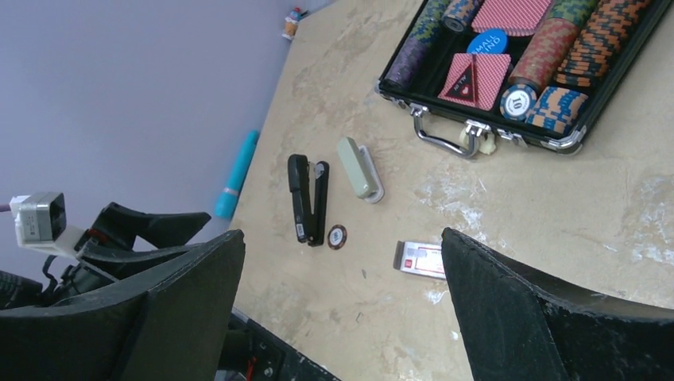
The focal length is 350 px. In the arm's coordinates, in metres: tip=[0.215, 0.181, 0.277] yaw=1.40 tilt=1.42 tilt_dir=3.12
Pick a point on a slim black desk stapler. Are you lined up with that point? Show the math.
Slim black desk stapler: pixel (307, 175)
Where the gripper would land if lowered straight down: (542, 331)
Gap right in the picture ≈ -0.273 m
Gap up in the picture ≈ 0.273 m
Picture right, in the arm's axes = (cos(yaw), sin(yaw)) = (cos(1.40), sin(1.40)) = (0.170, 0.985)
Picture up, in the arm's axes = (-sin(yaw), cos(yaw)) = (-0.985, 0.170)
Move = gap right × picture right + gap up × picture up = -0.273 × (0.170, 0.985) + 0.273 × (-0.985, 0.170) = (-0.315, -0.222) m
New position = tip + move = (0.215, 0.181) + (-0.315, -0.222) = (-0.100, -0.041) m
Length of the move = √((-0.315)² + (-0.222)²) = 0.385 m
Lined up (within 0.02 m)? 0.385 ≥ 0.02, so no
